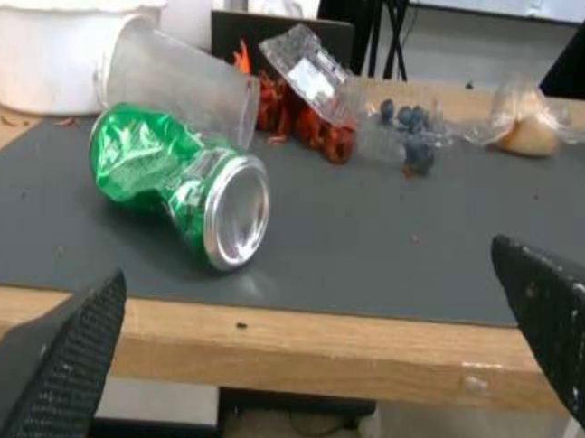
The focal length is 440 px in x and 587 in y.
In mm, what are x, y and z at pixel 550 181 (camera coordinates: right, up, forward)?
(268, 29, 472)

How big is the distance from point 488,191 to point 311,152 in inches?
6.86

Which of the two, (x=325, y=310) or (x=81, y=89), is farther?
(x=81, y=89)

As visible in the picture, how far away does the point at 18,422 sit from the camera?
69 millimetres

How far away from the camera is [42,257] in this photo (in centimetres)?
25.9

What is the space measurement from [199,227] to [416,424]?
1211 millimetres

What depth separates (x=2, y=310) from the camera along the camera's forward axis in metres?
0.221

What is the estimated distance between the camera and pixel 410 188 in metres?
0.415

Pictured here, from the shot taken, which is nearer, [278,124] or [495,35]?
[278,124]

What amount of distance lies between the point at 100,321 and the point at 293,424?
3.979 feet

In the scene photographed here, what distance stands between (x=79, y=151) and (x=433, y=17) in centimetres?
265.8

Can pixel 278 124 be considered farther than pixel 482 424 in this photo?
No

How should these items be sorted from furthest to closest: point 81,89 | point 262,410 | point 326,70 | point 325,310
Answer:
point 262,410 > point 326,70 > point 81,89 > point 325,310

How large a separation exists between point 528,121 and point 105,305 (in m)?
0.527

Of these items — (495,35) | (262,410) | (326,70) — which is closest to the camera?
(326,70)

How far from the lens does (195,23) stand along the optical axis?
76.9 centimetres

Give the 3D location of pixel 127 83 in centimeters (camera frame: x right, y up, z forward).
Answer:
(-15.7, 9.6, 40.9)

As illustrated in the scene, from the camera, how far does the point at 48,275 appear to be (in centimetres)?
24.6

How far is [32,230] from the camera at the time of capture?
0.282 m

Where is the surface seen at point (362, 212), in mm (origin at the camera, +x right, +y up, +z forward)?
(56, 4, 363)

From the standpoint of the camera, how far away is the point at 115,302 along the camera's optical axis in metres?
0.108

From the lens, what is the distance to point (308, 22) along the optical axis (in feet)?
2.277

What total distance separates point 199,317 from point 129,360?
39 mm
